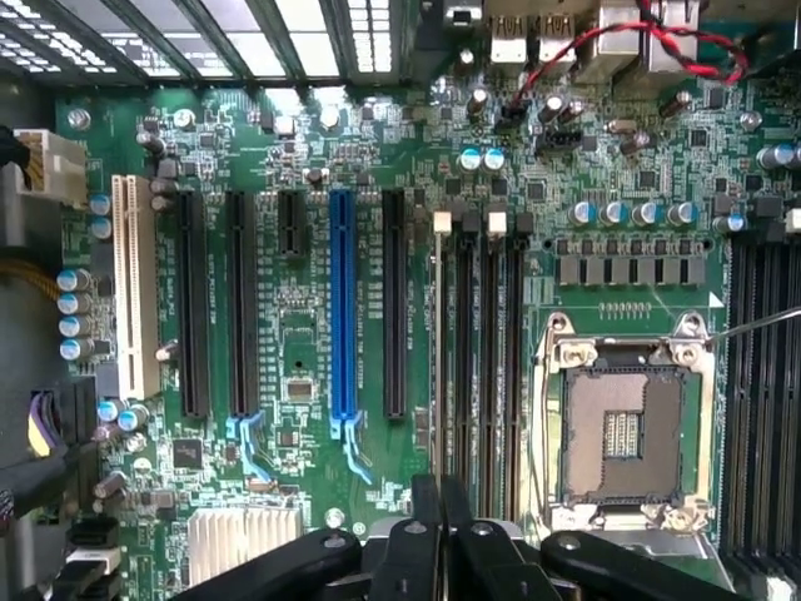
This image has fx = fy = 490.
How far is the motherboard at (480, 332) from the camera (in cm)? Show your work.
True span ≈ 27.0 cm
Endpoints: (64, 343), (724, 327)
Apparent span = √((724 − 64)² + (343 − 327)²) = 660 px
Distance from the camera = focal length × true span / apparent span = 490 × 27.0 / 660 = 20.0 cm
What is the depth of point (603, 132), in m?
0.200
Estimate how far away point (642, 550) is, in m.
0.199
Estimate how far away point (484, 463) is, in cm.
20.5
